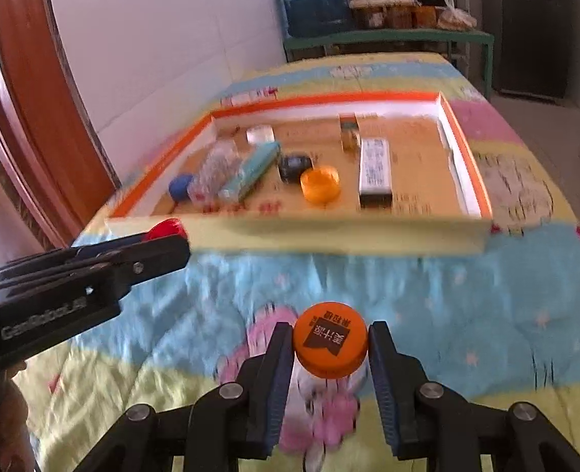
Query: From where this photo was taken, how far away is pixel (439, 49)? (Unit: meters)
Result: 1.558 meters
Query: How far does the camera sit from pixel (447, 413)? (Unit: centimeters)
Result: 6.1 centimeters
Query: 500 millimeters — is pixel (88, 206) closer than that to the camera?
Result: Yes
